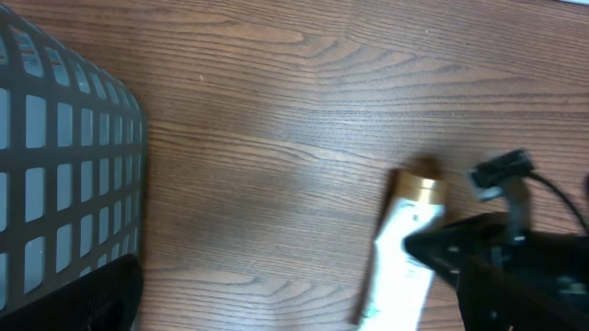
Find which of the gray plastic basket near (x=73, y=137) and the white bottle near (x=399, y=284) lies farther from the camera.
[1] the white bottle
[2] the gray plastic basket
1
